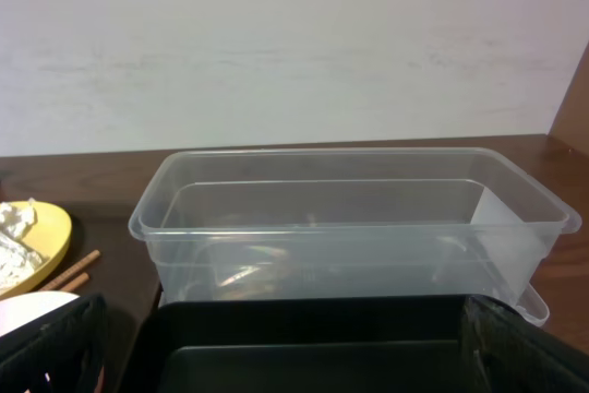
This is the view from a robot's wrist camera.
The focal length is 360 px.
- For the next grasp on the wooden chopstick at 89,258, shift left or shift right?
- Left.
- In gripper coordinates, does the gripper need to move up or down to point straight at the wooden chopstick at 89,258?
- The gripper should go down.
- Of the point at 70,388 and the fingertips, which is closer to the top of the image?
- The fingertips are closer to the top edge than the point at 70,388.
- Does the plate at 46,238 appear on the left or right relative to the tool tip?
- Left!
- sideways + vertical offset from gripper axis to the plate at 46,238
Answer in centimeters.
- The gripper should go 26.0 cm left and 13.4 cm down.
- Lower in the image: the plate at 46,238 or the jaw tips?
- In the image, the jaw tips appear lower than the plate at 46,238.
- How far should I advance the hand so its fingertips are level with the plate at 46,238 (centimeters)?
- I'd say 26.0 cm.
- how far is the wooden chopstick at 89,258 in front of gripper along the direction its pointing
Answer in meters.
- About 0.227 m, forward only.
